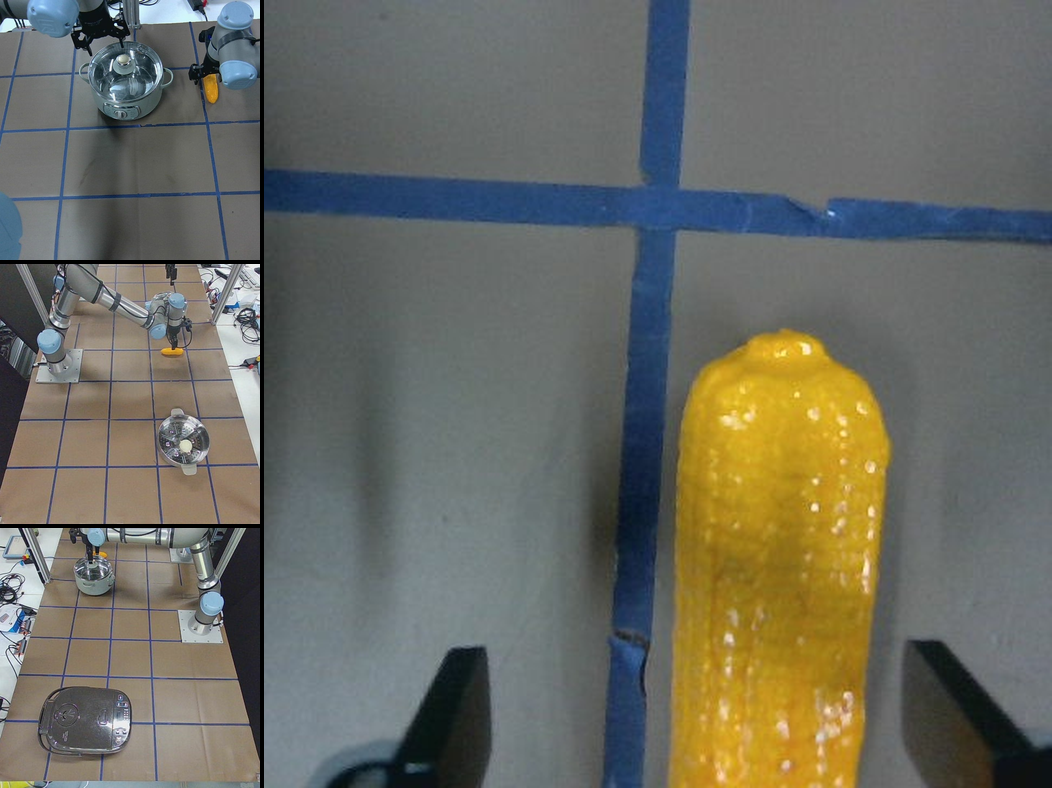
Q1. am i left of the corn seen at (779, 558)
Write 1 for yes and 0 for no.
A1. 1

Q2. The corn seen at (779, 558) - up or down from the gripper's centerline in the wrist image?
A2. up

